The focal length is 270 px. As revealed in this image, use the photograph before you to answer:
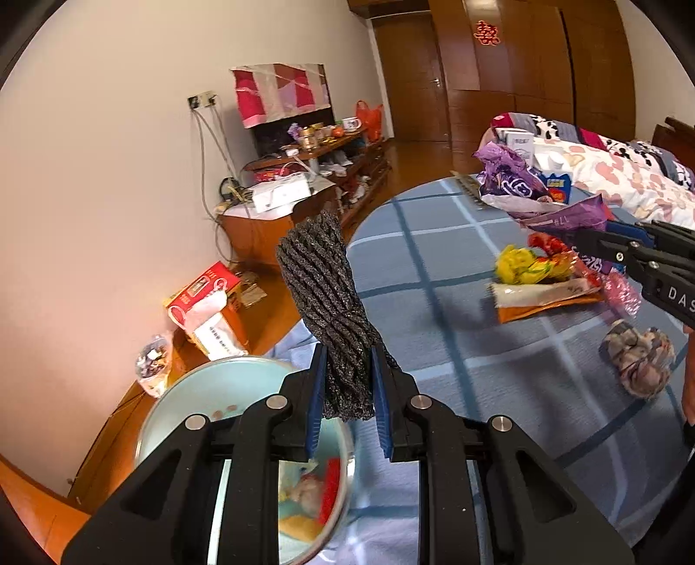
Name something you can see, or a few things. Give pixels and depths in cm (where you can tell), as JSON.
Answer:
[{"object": "crumpled brownish wad", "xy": [639, 361]}, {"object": "desk", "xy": [434, 330], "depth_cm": 22.3}, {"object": "long cream packet", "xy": [543, 298], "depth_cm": 21.3}, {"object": "yellow wrapper", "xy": [521, 267], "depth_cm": 23.0}]

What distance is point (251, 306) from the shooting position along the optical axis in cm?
127.2

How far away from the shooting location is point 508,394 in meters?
0.161

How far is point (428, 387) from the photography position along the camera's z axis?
18.2cm

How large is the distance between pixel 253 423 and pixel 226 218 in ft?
4.616

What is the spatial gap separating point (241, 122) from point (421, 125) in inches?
120.05

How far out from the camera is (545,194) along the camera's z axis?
0.490 feet

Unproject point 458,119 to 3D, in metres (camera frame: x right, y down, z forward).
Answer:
(1.401, -2.121, 2.726)

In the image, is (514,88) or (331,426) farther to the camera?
(514,88)

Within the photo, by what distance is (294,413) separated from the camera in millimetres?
75

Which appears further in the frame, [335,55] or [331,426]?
[335,55]

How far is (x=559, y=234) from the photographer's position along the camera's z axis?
0.144 m

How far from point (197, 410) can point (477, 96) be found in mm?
3668

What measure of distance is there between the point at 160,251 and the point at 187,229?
187 millimetres

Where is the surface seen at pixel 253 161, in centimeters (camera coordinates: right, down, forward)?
(-56.5, -74.6, 141.0)

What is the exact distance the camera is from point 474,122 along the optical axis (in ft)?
8.630

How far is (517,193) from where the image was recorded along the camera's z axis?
16.2 centimetres

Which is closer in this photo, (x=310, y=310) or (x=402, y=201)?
(x=310, y=310)
